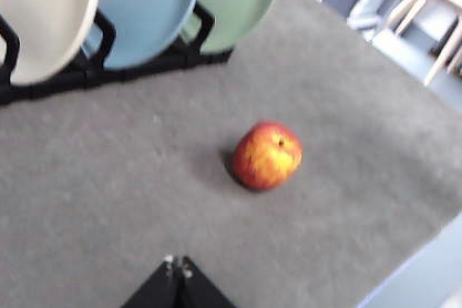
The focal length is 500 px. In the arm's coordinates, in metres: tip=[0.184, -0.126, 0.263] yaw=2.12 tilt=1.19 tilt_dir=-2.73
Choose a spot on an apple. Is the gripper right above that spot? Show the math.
Apple: at (269, 154)
Where the gripper would land: below the picture
Error right in the picture ≈ 0.169 m
Error up in the picture ≈ 0.318 m
Picture right, in the arm's axes = (cos(yaw), sin(yaw)) = (cos(2.12), sin(2.12)) = (-0.522, 0.853)
Picture up, in the arm's axes = (-sin(yaw), cos(yaw)) = (-0.853, -0.522)
Move = error right * picture right + error up * picture up = 0.169 * (-0.522, 0.853) + 0.318 * (-0.853, -0.522) = (-0.359, -0.022) m
Goal = tip + move = (0.184, -0.126) + (-0.359, -0.022) = (-0.175, -0.148) m
Distance to move = sqrt((-0.359)^2 + (-0.022)^2) = 0.360 m
Lined up (within 0.02 m)? 0.360 >= 0.02, so no
